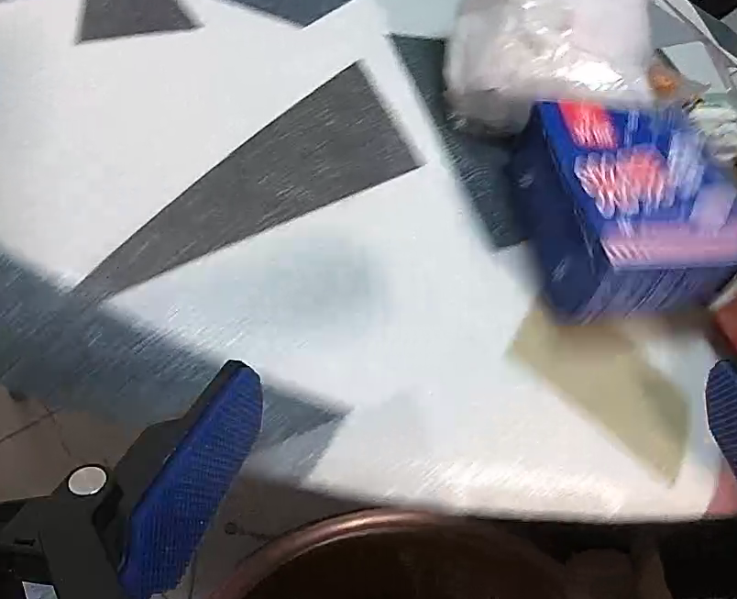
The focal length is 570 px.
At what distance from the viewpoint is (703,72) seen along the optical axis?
0.403m

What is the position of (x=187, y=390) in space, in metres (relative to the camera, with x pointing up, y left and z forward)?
(-0.026, 0.050, 0.149)

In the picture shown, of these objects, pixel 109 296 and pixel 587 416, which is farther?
pixel 587 416

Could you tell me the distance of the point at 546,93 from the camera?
0.706 ft

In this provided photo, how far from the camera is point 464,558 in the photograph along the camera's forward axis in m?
0.340

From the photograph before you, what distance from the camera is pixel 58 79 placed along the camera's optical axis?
17.4 cm

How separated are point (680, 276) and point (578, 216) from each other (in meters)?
0.048

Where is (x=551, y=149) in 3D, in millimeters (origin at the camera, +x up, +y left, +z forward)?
(54, -66, 191)

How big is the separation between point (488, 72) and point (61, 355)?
0.190m

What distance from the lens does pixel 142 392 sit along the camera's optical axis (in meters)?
0.145

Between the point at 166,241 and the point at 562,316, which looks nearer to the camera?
the point at 166,241

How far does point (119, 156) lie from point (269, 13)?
0.359 ft

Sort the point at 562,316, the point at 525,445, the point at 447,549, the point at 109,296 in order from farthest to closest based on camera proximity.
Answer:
the point at 447,549, the point at 562,316, the point at 525,445, the point at 109,296

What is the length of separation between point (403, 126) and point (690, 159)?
120 millimetres

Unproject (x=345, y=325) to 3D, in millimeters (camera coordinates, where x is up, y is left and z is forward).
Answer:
(-8, 7, 173)

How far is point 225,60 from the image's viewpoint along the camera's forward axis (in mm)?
208

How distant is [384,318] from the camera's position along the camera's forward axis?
178mm

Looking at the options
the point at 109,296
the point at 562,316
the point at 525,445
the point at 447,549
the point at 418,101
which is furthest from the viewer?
the point at 447,549

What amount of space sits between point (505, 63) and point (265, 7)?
115 millimetres

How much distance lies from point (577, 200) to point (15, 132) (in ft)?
0.638

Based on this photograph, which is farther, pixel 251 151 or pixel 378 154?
pixel 378 154

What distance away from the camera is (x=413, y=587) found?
0.418 meters

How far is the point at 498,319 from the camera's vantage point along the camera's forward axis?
0.193 m
